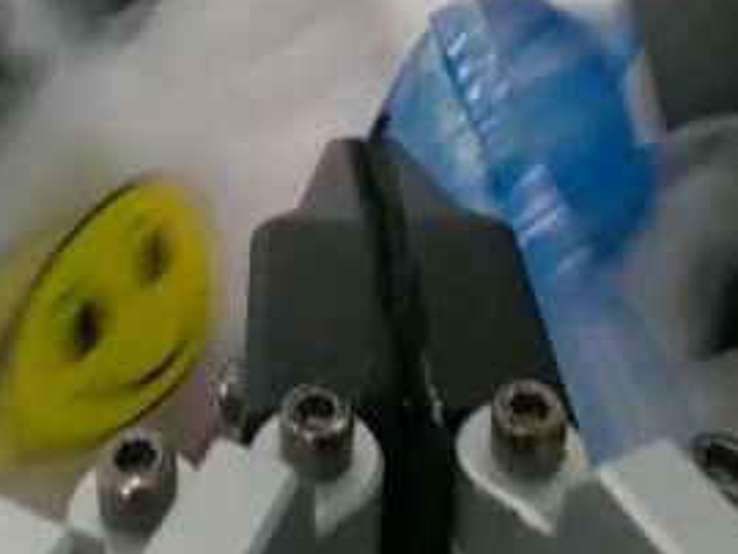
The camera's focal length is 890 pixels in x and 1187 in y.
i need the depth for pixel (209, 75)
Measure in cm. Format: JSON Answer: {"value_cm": 35.5}
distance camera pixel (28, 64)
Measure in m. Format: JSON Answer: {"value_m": 0.315}
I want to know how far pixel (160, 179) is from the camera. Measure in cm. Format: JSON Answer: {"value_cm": 34.1}
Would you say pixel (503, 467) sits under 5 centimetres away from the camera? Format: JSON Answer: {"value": false}
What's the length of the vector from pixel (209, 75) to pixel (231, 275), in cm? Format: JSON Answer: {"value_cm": 6.2}
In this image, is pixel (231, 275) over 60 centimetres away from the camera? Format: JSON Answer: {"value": false}
